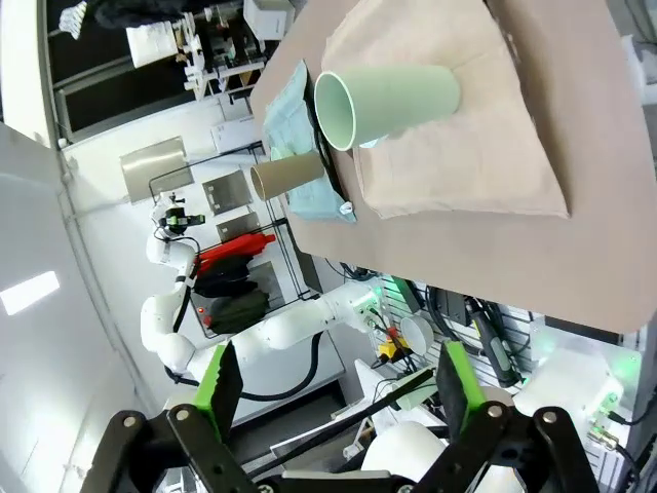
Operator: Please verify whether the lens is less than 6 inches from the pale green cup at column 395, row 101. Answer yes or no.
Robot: no
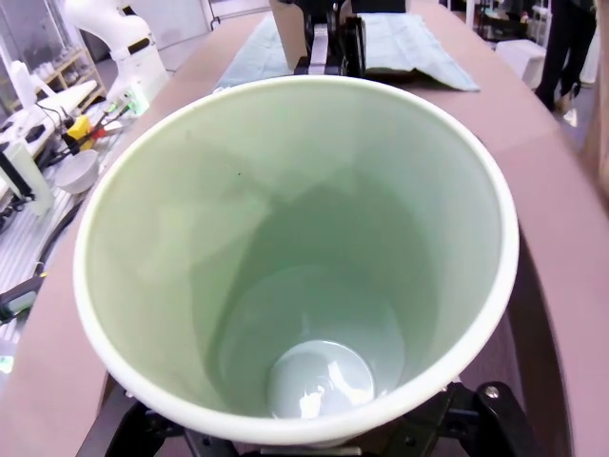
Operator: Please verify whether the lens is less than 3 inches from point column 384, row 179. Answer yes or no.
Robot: no
